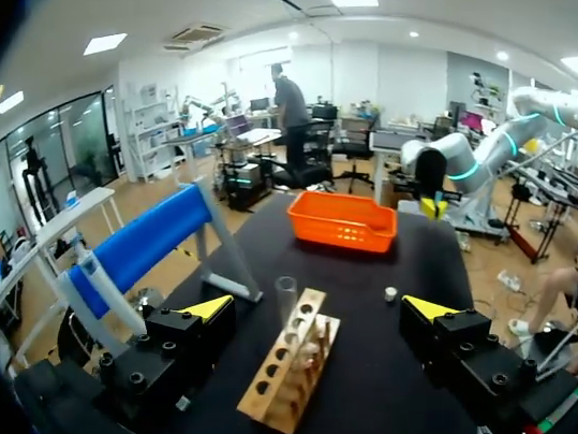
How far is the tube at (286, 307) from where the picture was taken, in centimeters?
Around 25.1 centimeters.
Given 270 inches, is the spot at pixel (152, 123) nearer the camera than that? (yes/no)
Yes.
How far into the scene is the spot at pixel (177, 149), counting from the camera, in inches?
Around 182.6 inches.
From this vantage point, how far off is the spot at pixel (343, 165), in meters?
Around 3.445 meters.
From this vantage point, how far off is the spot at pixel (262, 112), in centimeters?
Around 556.0 centimeters.
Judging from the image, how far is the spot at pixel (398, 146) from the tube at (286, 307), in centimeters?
Around 182.7 centimeters.
